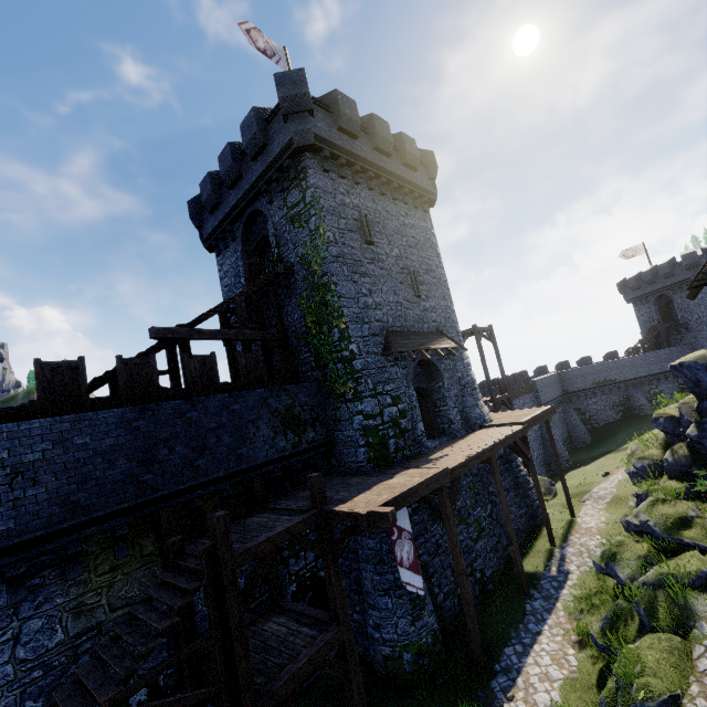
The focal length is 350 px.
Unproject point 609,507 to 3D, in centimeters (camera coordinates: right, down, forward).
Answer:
(1405, 847, 1942)

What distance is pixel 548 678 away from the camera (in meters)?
9.95

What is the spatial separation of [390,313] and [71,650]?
48.6 ft

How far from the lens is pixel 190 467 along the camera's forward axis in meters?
10.6

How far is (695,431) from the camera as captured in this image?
13.4 metres

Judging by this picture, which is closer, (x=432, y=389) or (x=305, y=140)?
(x=305, y=140)

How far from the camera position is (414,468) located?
41.3ft

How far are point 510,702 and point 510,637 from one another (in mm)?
2562

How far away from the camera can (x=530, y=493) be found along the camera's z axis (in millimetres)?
19328

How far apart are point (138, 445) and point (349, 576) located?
8.91 m

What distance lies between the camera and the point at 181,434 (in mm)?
10688

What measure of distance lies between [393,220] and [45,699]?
67.4 ft

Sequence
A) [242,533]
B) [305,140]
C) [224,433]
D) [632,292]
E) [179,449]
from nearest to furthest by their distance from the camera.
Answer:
1. [242,533]
2. [179,449]
3. [224,433]
4. [305,140]
5. [632,292]

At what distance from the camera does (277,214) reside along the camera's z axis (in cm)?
1708

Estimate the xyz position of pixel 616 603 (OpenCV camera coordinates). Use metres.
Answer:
(7.72, 7.33, 10.35)

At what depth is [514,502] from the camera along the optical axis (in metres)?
18.5

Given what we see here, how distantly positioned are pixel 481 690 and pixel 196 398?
1216 cm

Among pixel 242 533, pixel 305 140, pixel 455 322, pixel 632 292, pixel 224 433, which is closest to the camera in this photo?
pixel 242 533

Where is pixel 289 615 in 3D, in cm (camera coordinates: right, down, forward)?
(-194, 801, 1080)

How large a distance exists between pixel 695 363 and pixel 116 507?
70.0ft

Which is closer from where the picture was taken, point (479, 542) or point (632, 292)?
point (479, 542)

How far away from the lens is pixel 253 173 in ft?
57.4

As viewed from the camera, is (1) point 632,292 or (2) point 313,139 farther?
(1) point 632,292
